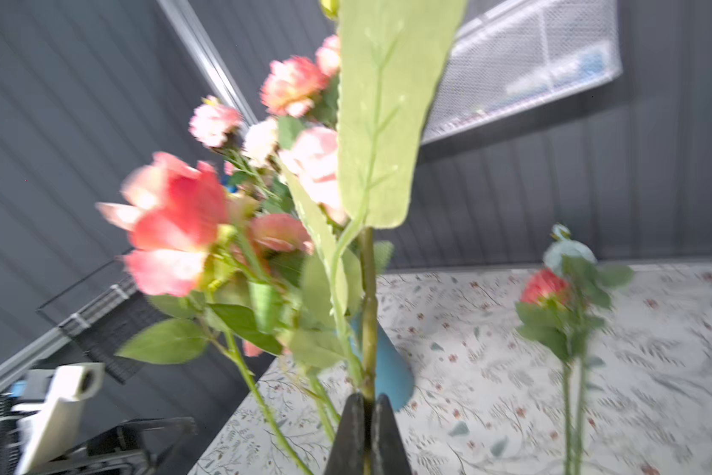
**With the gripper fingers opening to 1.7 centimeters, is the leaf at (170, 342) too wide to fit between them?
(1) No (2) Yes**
2

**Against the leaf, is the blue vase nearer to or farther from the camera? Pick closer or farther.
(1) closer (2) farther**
2

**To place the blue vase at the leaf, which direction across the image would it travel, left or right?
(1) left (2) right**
1

